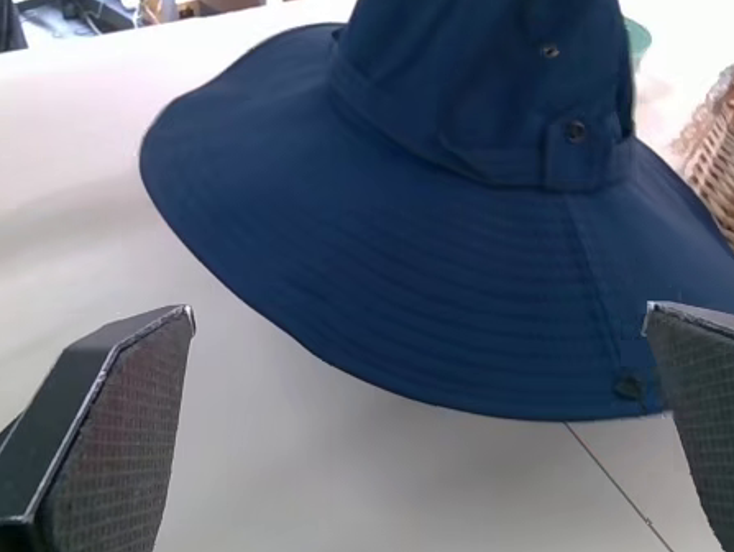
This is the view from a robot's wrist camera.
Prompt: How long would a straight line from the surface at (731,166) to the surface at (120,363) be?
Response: 19.8 inches.

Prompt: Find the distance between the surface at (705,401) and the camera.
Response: 3.6 inches.

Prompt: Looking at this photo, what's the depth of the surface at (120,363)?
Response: 2.9 inches.

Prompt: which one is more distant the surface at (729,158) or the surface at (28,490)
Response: The surface at (729,158).

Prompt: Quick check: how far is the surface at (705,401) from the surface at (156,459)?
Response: 3.0 inches.

